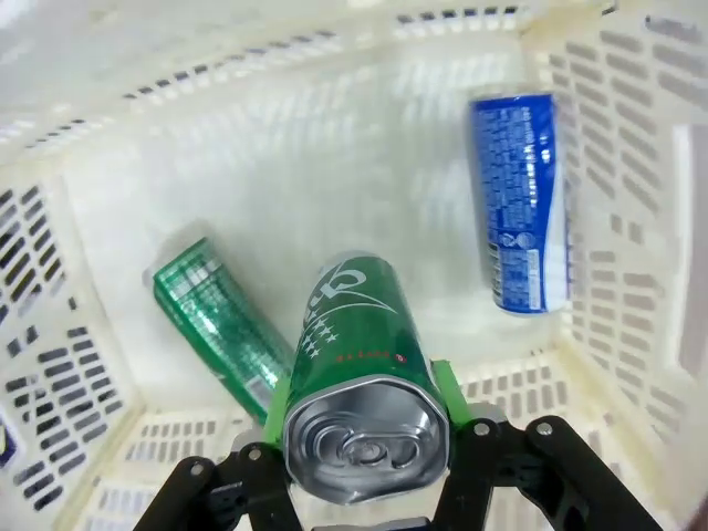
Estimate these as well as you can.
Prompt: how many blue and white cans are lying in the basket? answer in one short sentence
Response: there is one blue and white can in the basket.

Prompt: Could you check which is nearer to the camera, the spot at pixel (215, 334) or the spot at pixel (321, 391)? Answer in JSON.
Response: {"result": "spot at pixel (321, 391)"}

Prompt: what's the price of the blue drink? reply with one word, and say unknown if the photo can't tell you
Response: unknown

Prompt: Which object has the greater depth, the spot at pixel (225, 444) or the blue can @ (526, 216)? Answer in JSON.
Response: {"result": "spot at pixel (225, 444)"}

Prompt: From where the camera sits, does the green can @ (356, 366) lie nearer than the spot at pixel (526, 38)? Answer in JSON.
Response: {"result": true}

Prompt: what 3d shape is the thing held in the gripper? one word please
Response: cylinder

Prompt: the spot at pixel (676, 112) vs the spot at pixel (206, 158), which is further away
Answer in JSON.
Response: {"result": "spot at pixel (206, 158)"}

